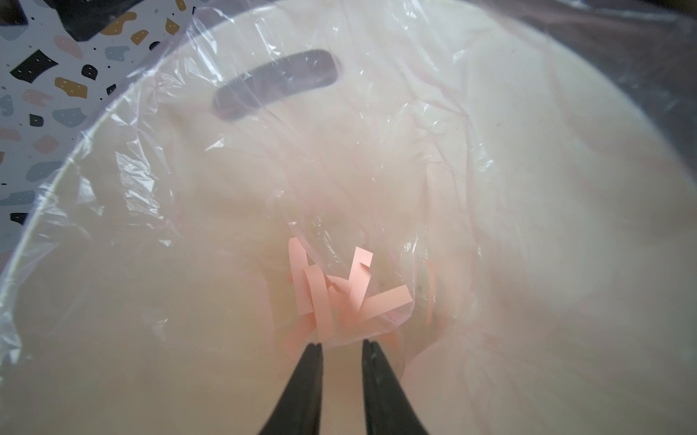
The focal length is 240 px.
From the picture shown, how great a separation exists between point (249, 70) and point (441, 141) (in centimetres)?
12.8

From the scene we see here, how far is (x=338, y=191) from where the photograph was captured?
22.5 centimetres

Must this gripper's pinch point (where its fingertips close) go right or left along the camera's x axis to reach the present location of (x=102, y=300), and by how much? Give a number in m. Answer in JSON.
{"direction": "left", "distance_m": 0.126}

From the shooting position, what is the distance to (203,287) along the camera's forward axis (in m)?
0.171

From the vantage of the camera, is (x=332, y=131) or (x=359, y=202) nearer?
(x=332, y=131)

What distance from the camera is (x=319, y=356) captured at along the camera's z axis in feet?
0.277

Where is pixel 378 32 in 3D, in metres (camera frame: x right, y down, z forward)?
(0.018, -0.090, 0.128)

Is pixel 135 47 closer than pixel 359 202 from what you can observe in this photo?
No

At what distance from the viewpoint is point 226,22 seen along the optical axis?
128mm

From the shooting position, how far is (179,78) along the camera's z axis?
5.24 inches

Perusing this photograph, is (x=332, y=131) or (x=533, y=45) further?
(x=332, y=131)

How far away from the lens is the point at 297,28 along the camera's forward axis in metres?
0.133

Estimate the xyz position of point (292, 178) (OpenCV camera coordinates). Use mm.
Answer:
(-44, -30, 210)

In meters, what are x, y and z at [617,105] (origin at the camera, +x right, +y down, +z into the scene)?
(0.091, -0.034, 0.080)

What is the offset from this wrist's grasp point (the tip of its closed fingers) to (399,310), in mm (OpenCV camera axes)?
(64, 52, 185)

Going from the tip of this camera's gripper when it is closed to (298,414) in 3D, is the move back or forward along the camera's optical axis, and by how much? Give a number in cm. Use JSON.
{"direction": "back", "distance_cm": 3.4}

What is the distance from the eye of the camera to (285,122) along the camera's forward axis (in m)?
0.176

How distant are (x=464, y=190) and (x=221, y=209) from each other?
0.188 m

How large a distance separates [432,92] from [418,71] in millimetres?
14

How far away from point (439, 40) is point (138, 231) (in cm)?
18.8

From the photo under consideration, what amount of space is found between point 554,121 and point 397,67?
0.080 metres

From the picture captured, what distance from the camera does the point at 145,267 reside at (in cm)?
14.3

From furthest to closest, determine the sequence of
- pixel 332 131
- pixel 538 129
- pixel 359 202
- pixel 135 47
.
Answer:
pixel 135 47, pixel 359 202, pixel 332 131, pixel 538 129

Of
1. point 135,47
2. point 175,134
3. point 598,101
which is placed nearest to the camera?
point 598,101

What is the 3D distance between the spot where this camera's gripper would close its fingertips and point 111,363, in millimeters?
127

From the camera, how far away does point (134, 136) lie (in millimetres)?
134

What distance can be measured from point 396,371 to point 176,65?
0.919 feet
